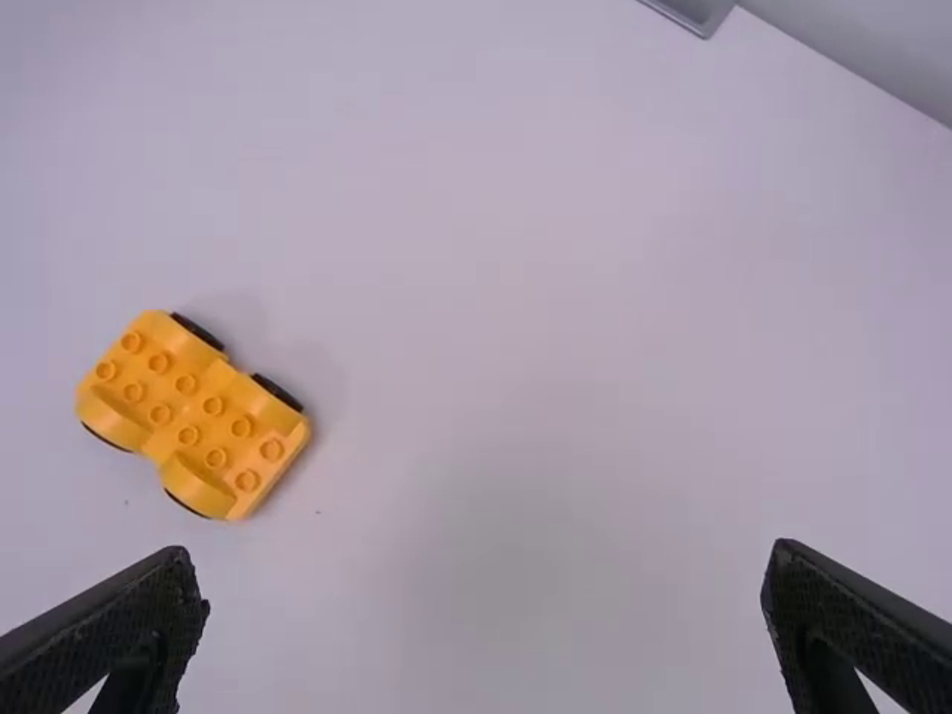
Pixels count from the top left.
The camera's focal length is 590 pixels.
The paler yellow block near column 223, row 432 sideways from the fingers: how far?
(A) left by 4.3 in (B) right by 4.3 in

A

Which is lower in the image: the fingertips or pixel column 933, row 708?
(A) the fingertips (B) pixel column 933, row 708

B

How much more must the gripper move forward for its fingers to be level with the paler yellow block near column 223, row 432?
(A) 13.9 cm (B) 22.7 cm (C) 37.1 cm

A

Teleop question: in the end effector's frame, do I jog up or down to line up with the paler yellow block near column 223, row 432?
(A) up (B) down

B

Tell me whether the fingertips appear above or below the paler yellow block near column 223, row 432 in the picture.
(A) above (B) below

B

